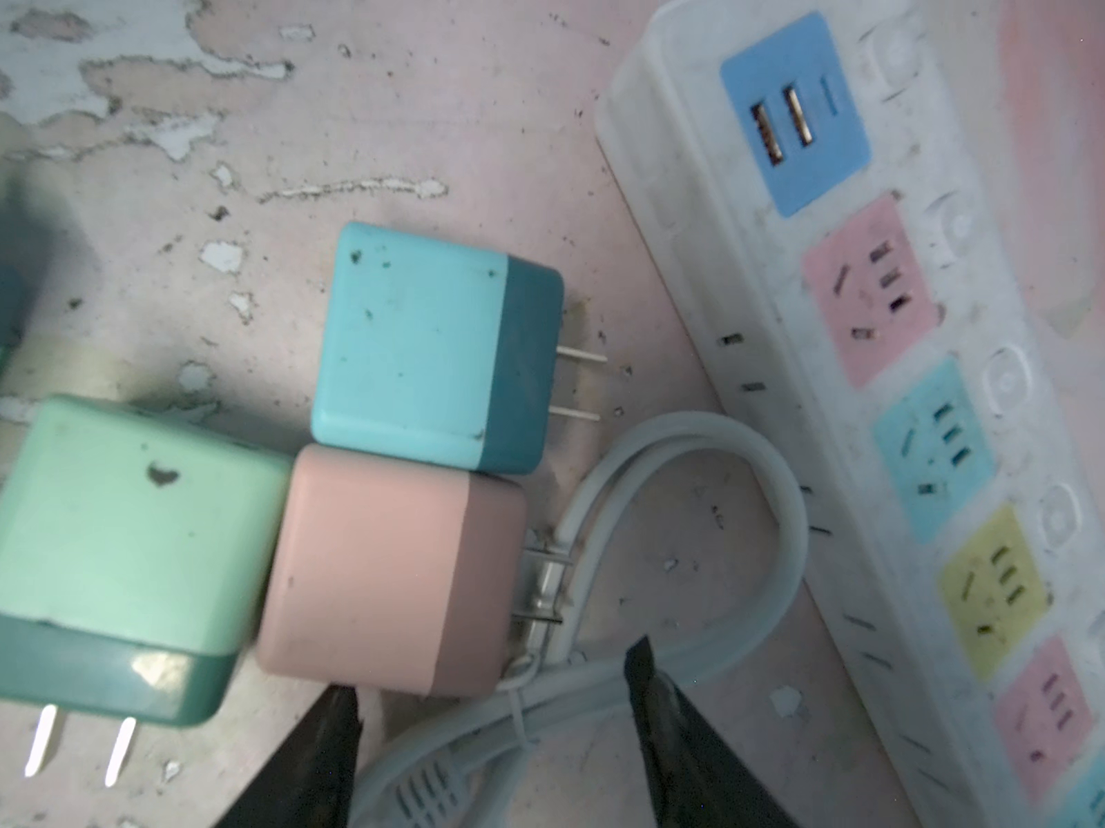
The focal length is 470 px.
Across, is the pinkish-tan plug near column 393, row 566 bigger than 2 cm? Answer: yes
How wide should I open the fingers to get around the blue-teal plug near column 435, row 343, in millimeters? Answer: about 45 mm
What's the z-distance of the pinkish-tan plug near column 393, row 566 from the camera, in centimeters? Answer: about 8.8 cm
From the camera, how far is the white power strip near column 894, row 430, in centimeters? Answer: about 11.6 cm
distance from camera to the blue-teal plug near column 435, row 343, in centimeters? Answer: about 9.0 cm
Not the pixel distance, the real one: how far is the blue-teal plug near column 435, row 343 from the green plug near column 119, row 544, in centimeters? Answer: about 6.2 cm
